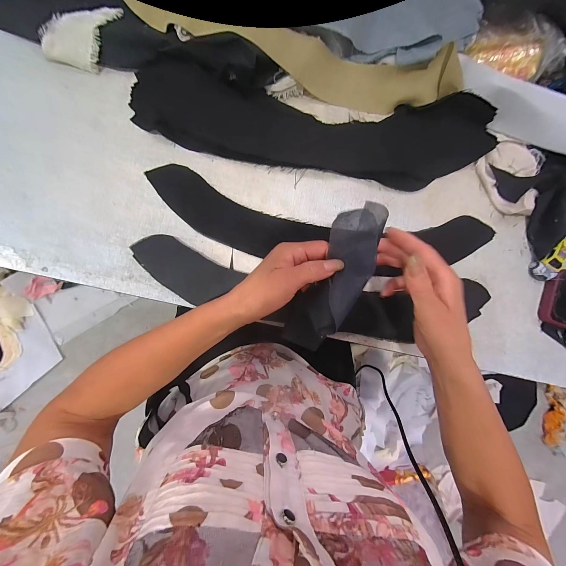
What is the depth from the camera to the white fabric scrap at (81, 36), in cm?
31.0
